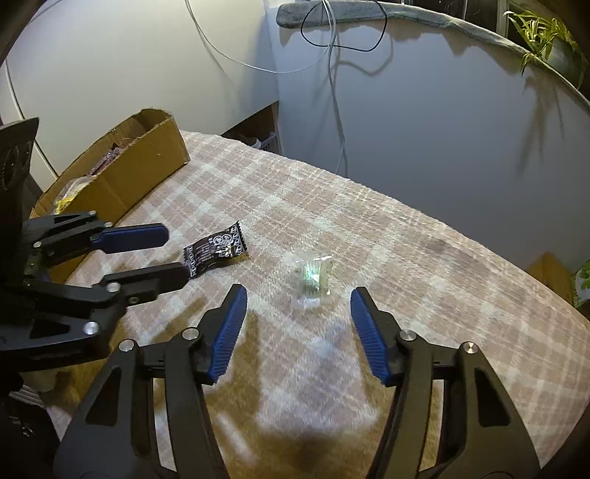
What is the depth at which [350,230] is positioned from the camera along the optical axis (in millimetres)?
168

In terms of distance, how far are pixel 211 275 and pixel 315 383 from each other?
0.102 meters

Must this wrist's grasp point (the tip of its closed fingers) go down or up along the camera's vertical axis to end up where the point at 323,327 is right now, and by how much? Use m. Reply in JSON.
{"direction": "down", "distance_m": 0.020}

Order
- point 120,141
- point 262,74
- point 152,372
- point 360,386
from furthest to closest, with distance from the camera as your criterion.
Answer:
point 262,74 → point 120,141 → point 360,386 → point 152,372

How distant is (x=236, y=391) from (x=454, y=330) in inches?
5.61

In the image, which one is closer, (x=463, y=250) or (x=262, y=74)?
(x=463, y=250)

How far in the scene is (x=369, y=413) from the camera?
0.306 feet

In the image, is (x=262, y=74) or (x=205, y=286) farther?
(x=262, y=74)

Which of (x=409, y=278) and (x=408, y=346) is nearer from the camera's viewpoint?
(x=408, y=346)

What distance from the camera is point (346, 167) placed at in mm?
684

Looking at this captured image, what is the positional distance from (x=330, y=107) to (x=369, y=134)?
0.131 meters

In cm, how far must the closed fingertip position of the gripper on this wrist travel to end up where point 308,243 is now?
4.7

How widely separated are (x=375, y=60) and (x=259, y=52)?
1.037ft

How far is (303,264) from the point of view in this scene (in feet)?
0.508

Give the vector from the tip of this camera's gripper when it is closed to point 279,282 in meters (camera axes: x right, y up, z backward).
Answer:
(-0.012, 0.004, -0.020)

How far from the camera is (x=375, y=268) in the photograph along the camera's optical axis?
0.147m

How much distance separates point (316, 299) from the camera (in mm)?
140

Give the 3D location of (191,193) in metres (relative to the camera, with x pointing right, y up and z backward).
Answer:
(-0.107, 0.041, -0.211)

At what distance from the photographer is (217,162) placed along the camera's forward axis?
0.774ft

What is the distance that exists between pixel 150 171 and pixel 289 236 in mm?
178

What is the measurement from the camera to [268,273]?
0.503 ft

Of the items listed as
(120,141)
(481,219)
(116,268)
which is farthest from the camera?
(481,219)

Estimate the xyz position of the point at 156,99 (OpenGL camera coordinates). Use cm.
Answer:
(-28.9, 27.7, -34.3)

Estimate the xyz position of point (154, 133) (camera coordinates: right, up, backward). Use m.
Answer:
(-0.150, 0.106, -0.190)

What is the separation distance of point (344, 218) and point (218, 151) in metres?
0.170

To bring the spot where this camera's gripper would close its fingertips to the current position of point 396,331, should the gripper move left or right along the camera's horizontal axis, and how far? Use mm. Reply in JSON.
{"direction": "right", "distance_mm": 39}

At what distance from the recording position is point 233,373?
115mm
